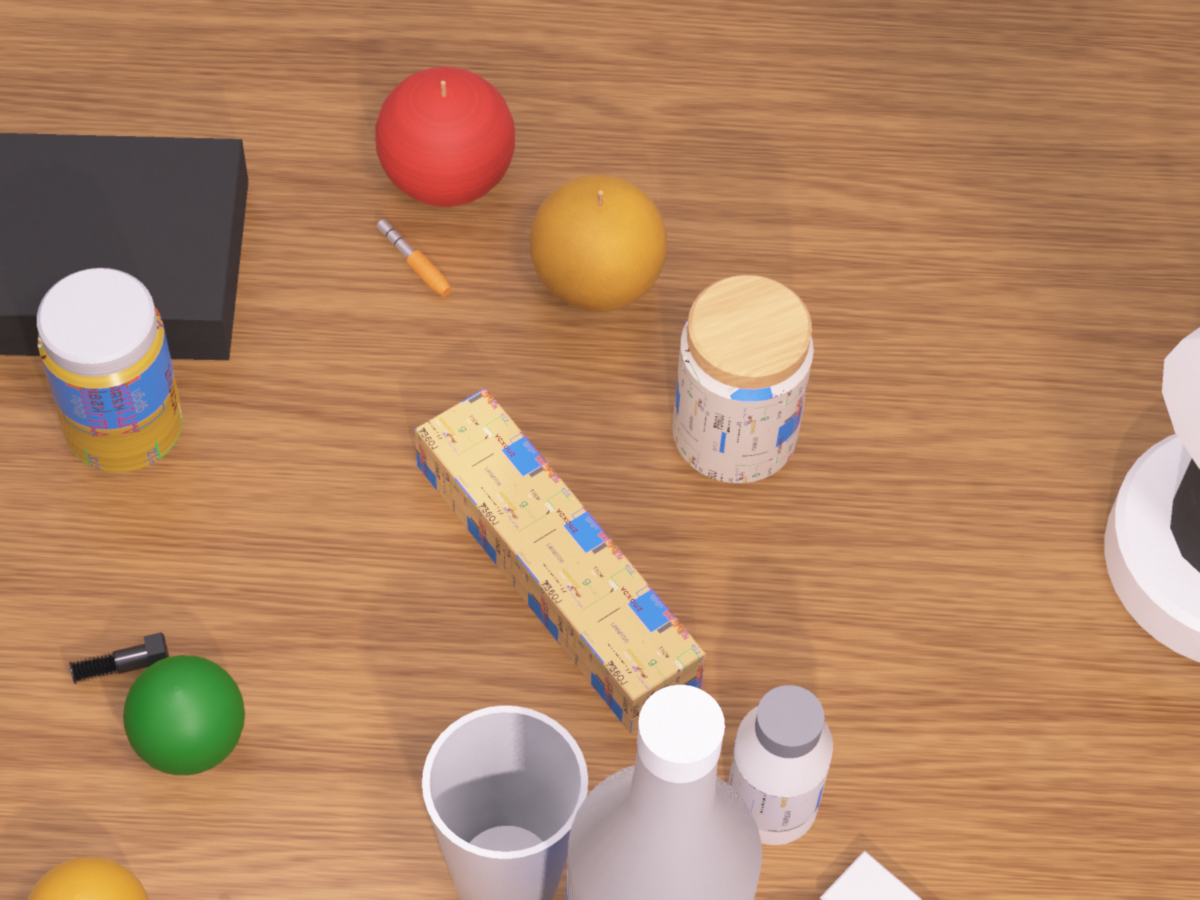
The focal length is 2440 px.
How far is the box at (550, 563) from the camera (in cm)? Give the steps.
True size ≈ 5.3 cm
Edges: (517, 590), (599, 525)
Size in the image = √((599 − 517)² + (590 − 525)²) = 105 px
Depth = focal length × true size ÷ size in the image = 2440 × 5.3 ÷ 105 = 123.2 cm
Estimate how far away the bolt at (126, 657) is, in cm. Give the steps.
True size ≈ 4.8 cm
Edges: (72, 676), (166, 644)
Size in the image = √((166 − 72)² + (676 − 644)²) = 99 px
Depth = focal length × true size ÷ size in the image = 2440 × 4.8 ÷ 99 = 118.3 cm
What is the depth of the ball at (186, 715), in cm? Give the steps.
True size ≈ 5.6 cm
Edges: (123, 715), (244, 715)
Size in the image = 244 − 123 = 121 px
Depth = focal length × true size ÷ size in the image = 2440 × 5.6 ÷ 121 = 112.9 cm
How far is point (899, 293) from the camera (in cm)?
132.8
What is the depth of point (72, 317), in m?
1.18
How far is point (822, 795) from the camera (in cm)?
117.2
